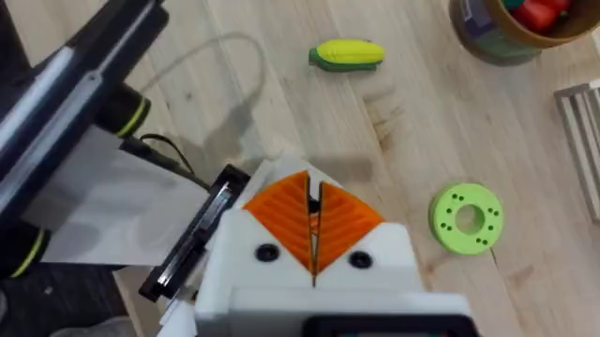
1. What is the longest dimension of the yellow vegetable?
9.2 centimeters.
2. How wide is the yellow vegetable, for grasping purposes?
3.7 centimeters.
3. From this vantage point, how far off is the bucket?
36.6 centimeters.
